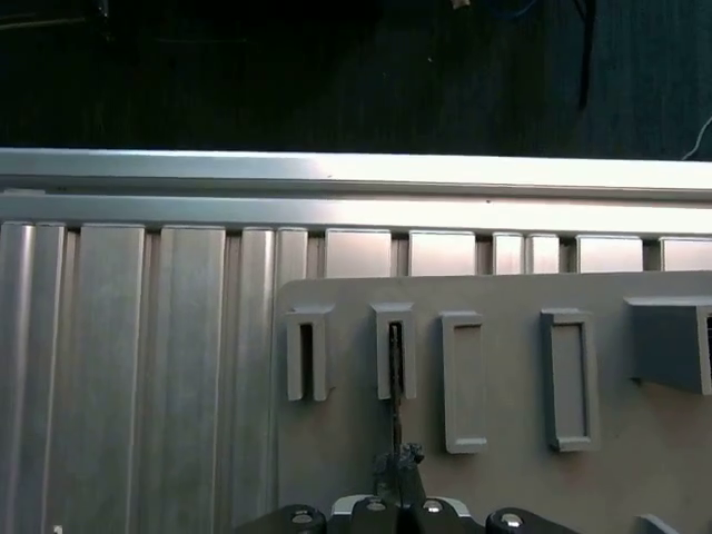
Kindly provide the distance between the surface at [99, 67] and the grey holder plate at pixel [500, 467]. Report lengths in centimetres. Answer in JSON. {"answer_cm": 123.3}
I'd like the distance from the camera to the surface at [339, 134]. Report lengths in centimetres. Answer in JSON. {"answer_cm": 103.4}
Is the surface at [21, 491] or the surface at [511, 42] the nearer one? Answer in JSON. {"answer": "surface at [21, 491]"}
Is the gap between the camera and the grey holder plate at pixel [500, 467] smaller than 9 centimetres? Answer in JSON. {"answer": false}
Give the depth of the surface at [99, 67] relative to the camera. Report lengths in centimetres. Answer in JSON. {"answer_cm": 104.7}
